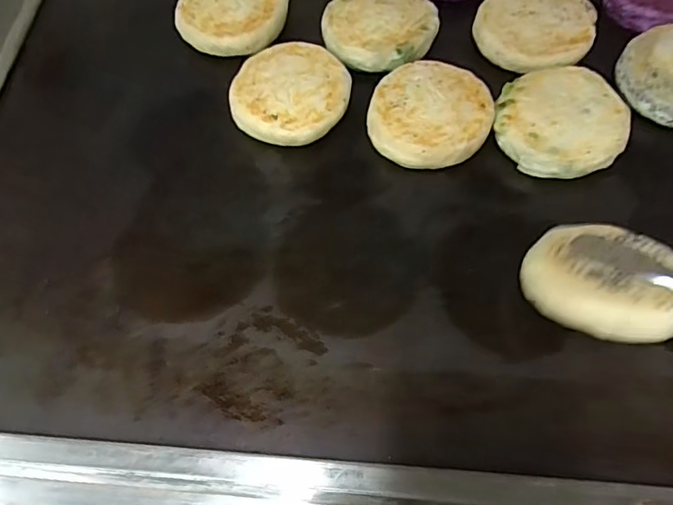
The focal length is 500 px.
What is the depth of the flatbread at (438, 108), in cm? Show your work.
Edges: (366, 115), (495, 115)
Real size ≈ 12.6 cm
Size in the image = 495 − 366 = 129 px
Depth = focal length × real size / size in the image = 500 × 12.6 / 129 = 48.8 cm
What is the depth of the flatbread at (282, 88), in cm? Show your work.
Edges: (228, 92), (351, 92)
Real size ≈ 12.6 cm
Size in the image = 351 − 228 = 123 px
Depth = focal length × real size / size in the image = 500 × 12.6 / 123 = 51.2 cm
